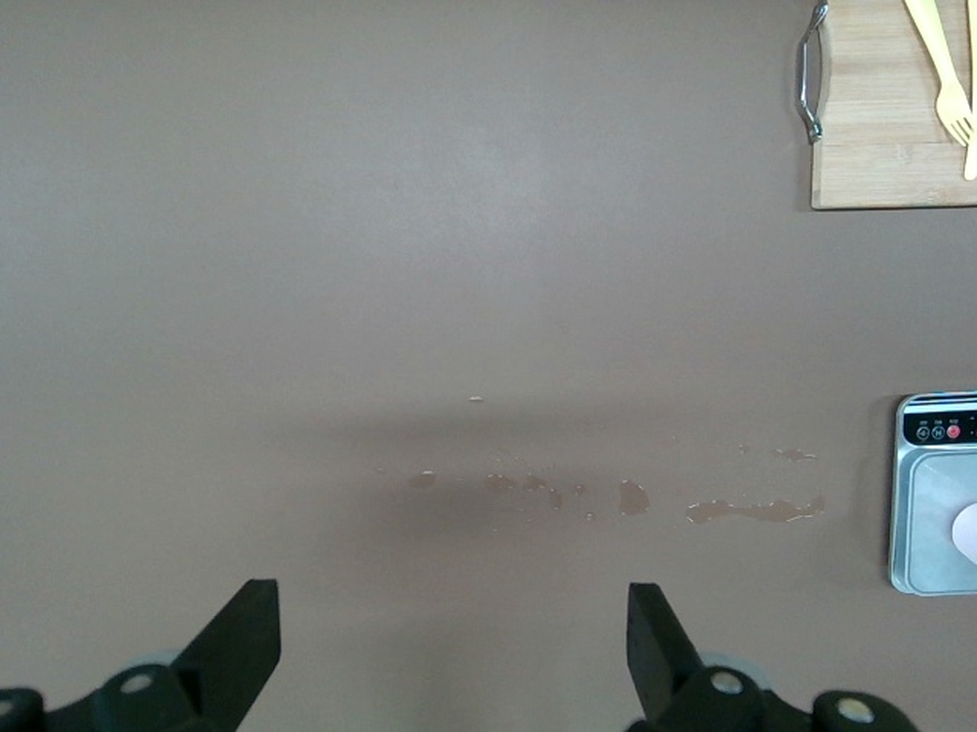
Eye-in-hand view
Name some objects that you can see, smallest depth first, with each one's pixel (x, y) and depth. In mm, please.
wooden cutting board: [884, 144], 535 mm
silver digital scale: [935, 462], 551 mm

